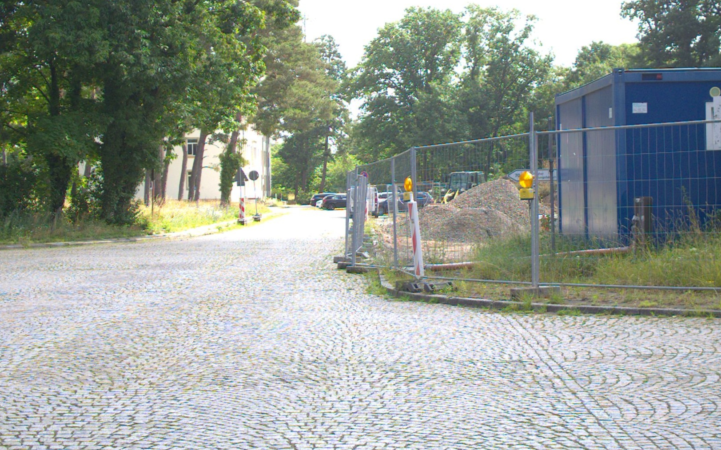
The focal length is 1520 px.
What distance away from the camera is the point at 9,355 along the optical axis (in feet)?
44.7

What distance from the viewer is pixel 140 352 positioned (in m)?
13.8

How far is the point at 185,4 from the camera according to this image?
52.7 m

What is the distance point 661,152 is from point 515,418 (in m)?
12.6

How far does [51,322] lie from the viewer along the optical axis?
677 inches

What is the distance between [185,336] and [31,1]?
147ft

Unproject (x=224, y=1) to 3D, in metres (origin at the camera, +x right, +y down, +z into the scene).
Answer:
(-5.06, -8.25, 56.25)

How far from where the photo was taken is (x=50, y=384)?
461 inches

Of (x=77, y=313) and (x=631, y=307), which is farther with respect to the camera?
(x=77, y=313)

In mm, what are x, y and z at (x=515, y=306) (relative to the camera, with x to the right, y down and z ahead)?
(1854, 968, 18184)

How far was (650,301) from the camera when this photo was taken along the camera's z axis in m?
17.1

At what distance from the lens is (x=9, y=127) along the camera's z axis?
52.0 meters

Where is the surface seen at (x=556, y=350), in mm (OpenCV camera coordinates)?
(1776, 1131, 13801)

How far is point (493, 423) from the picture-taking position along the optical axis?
978cm

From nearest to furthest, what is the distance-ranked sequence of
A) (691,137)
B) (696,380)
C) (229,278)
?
(696,380)
(691,137)
(229,278)

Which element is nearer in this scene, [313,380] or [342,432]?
[342,432]

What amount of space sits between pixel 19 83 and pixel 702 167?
1418 inches

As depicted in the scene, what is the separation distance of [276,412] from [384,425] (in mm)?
933

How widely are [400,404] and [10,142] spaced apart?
165 feet

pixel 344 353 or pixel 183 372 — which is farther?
pixel 344 353

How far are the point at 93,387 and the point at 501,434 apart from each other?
3552 mm

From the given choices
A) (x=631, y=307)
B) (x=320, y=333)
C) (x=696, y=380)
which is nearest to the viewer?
(x=696, y=380)

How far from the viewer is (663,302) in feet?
55.3
